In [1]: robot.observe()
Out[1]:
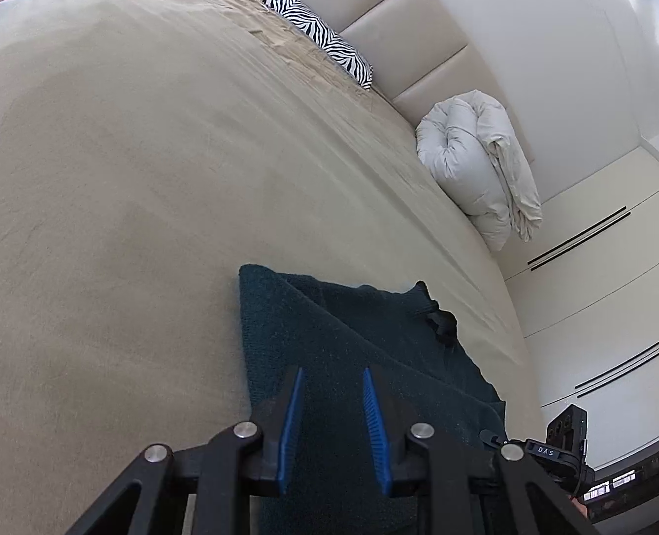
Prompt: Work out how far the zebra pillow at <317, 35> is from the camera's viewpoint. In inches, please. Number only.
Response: 37.7

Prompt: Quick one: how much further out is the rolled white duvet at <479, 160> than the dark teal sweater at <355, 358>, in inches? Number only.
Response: 32.1

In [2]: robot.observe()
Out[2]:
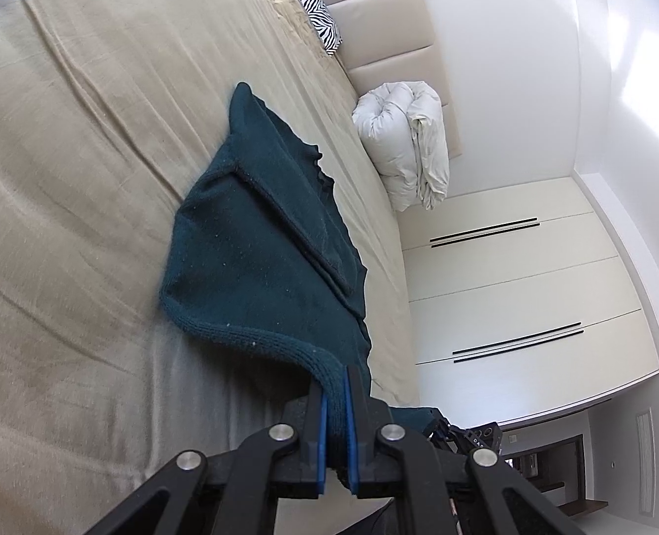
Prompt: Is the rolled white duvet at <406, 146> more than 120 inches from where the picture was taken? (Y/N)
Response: N.

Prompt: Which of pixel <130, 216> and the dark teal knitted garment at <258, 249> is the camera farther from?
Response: dark teal knitted garment at <258, 249>

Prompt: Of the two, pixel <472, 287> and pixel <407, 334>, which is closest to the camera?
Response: pixel <407, 334>

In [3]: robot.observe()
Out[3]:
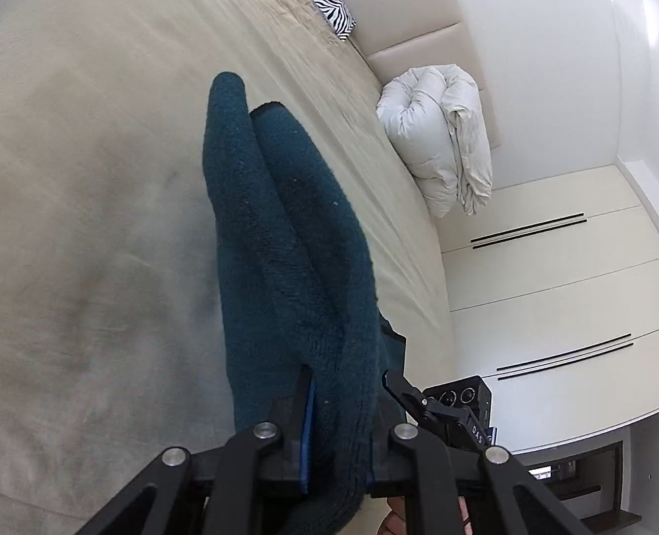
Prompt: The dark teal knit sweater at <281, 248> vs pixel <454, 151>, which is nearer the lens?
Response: dark teal knit sweater at <281, 248>

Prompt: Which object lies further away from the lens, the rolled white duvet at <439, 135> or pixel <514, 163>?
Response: pixel <514, 163>

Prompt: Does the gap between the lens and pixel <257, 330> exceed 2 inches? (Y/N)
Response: Y.

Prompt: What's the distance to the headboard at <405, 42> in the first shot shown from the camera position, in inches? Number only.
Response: 47.1

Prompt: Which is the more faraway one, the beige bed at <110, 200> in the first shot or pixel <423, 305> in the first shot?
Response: pixel <423, 305> in the first shot

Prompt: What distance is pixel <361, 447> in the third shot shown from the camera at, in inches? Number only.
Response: 2.9

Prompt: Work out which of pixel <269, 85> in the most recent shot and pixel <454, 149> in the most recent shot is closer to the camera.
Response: pixel <269, 85> in the most recent shot

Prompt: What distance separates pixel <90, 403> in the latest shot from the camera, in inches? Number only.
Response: 3.8

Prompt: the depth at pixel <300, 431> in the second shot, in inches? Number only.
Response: 3.1

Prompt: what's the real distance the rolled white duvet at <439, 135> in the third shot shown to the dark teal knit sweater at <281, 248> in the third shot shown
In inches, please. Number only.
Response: 45.5

